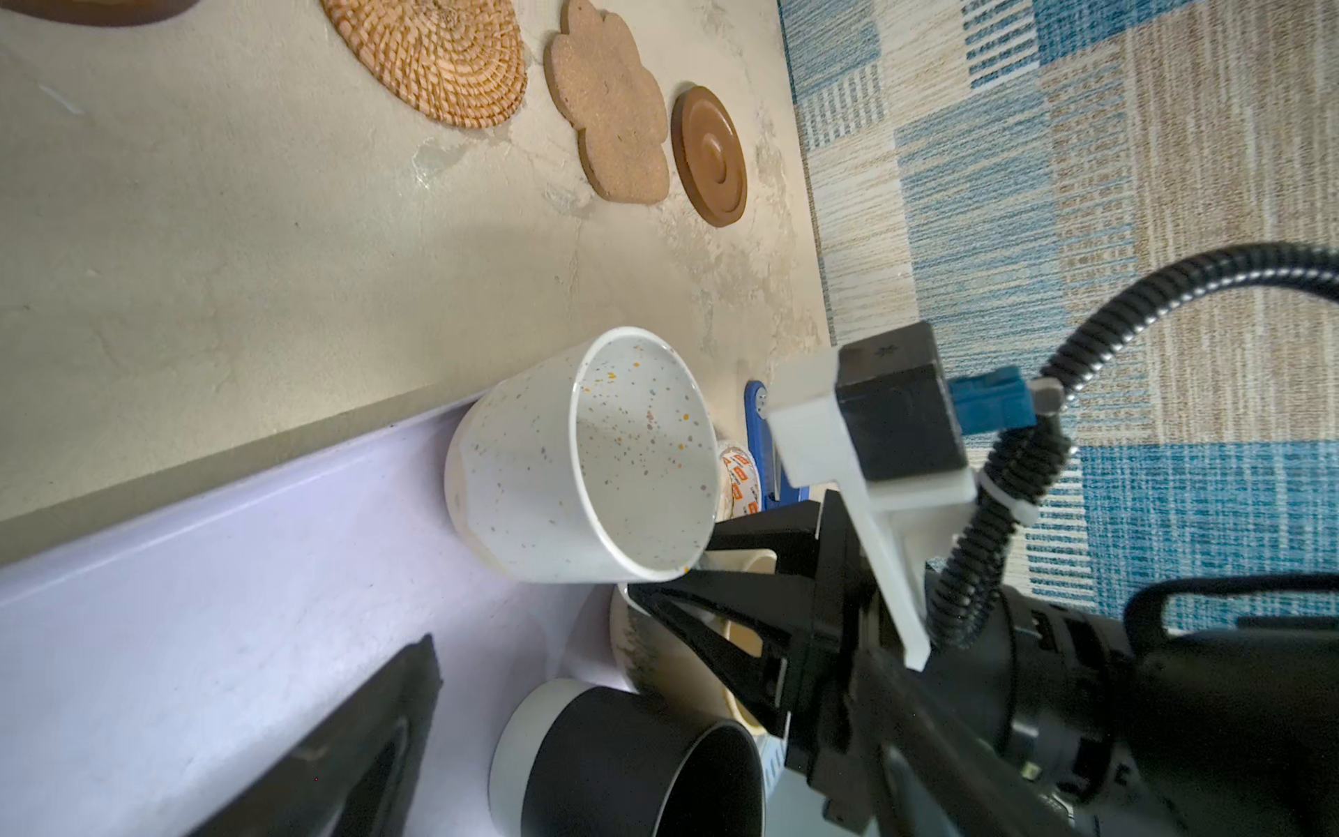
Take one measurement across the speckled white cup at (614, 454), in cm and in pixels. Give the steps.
True span ≈ 11.5 cm
Opposite edges: (447, 459), (715, 452)
Apparent span = √((715 − 447)² + (459 − 452)²) = 268 px
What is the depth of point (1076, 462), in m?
0.559
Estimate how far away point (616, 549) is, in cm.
15.3
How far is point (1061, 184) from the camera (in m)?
0.511
